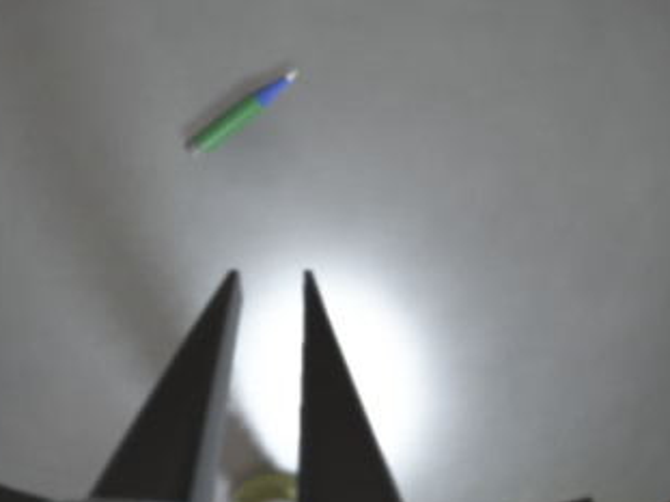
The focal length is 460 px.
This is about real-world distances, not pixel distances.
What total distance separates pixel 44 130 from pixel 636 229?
56.7 cm

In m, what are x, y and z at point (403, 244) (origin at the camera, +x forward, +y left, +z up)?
(0.372, -0.056, 0.005)

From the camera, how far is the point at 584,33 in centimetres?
34.9

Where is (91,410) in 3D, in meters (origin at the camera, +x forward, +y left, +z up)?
(0.367, 0.221, -0.154)

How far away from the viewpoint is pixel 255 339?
1.223 ft

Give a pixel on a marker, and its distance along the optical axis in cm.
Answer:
(233, 119), 30.3 cm

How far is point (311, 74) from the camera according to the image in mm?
319

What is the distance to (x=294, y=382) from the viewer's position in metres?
0.392

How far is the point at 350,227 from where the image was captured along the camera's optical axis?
359 millimetres

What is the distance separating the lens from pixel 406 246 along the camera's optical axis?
1.224 ft

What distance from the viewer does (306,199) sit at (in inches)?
13.63

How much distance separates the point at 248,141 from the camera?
1.067ft

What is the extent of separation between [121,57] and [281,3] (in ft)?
0.411
